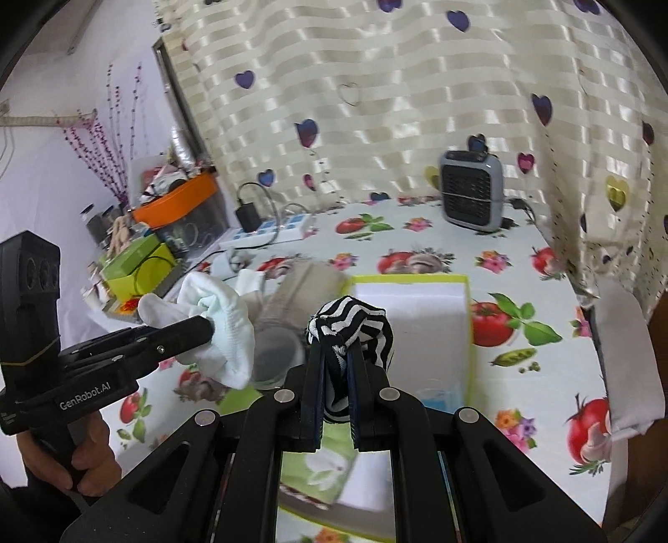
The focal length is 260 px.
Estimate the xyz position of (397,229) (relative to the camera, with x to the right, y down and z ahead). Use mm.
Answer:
(123, -95, 467)

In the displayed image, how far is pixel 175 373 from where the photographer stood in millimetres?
334

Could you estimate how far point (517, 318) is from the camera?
0.239 metres

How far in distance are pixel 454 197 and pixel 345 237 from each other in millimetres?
222

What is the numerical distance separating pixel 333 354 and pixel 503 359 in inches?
8.18

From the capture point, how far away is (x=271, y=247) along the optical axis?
0.564 m

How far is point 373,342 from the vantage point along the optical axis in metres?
0.133

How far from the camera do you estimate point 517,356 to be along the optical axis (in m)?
0.207

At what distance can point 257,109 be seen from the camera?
1.586 feet

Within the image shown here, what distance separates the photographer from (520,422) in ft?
0.510

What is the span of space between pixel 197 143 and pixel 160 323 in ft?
2.464

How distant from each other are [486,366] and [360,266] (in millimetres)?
246

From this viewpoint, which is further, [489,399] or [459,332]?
[459,332]

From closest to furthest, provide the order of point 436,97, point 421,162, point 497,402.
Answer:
point 497,402
point 436,97
point 421,162

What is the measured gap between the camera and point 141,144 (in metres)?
0.654

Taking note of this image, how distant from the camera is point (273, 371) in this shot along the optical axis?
8.79 inches

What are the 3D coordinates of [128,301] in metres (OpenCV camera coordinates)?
(-0.599, 0.063, 0.581)

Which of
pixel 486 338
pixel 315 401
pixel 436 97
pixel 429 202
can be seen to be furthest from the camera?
pixel 429 202

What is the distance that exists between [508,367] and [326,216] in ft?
1.665

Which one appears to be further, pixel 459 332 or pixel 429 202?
pixel 429 202

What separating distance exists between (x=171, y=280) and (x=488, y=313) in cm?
69.9

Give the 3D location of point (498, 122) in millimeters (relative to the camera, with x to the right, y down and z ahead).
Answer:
(330, -312, 357)

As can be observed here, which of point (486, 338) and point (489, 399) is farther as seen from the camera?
point (486, 338)
